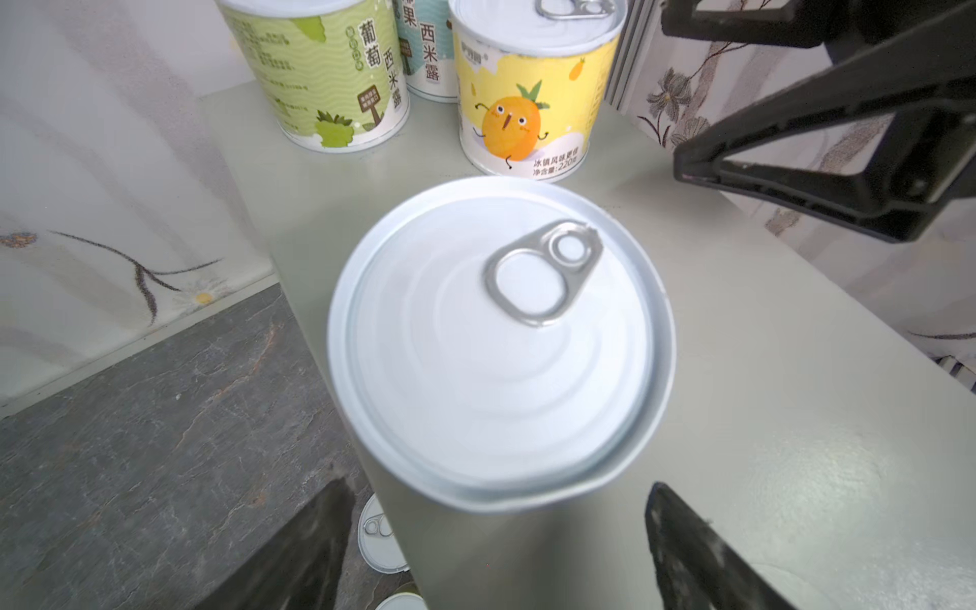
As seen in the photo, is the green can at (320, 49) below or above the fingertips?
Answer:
above
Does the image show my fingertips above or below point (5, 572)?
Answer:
above
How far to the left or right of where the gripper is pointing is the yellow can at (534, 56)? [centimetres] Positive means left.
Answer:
-1.5
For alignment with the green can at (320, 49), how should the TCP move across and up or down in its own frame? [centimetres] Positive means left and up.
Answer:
(7.3, 11.2)
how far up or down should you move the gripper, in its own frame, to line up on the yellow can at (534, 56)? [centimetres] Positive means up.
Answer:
10.8
